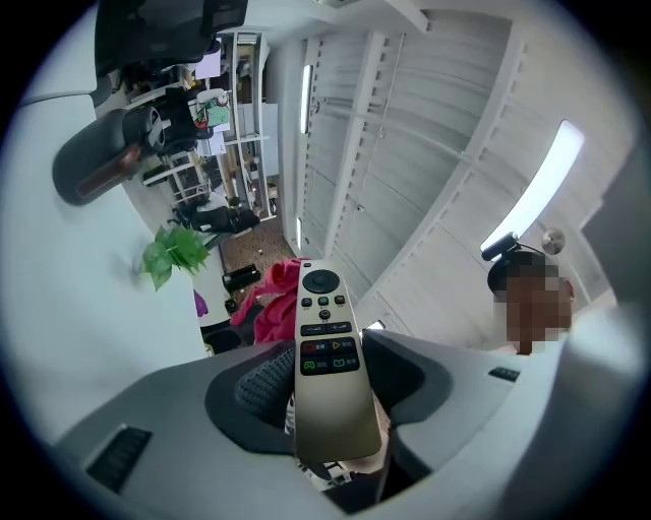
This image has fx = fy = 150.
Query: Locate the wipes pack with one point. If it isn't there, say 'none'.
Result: none
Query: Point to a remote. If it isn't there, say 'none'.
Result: (326, 355)
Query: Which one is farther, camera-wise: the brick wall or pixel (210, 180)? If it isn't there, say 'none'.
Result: none
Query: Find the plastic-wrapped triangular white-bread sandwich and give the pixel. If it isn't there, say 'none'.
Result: none
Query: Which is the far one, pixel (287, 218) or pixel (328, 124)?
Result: pixel (287, 218)
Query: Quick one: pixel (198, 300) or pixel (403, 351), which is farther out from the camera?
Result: pixel (198, 300)
